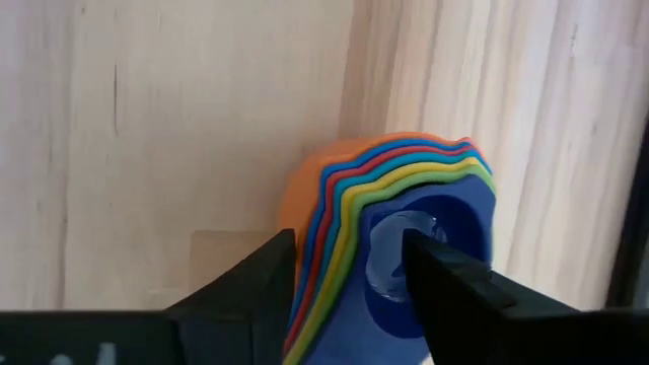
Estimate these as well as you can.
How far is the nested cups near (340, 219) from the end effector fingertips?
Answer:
Close to 15 millimetres.
